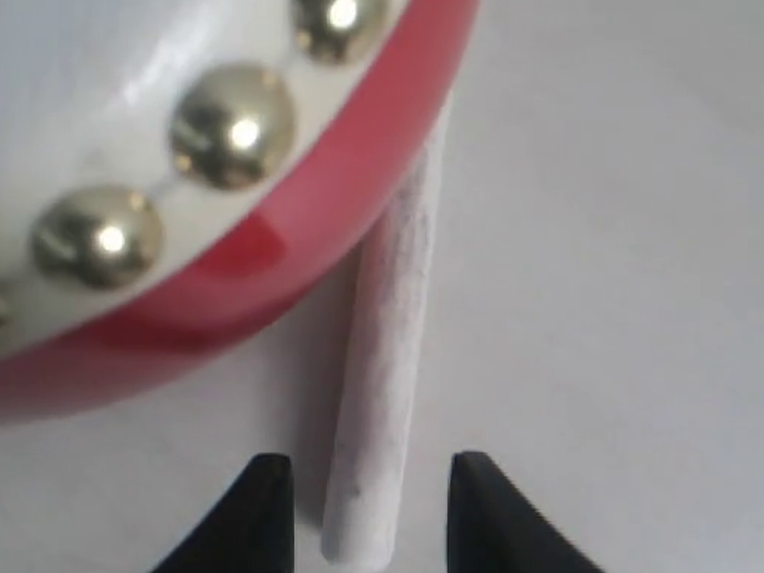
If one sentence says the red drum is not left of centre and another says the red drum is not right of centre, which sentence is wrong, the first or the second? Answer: the first
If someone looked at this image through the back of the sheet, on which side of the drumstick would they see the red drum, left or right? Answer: right
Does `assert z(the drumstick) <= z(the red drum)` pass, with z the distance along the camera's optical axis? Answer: no
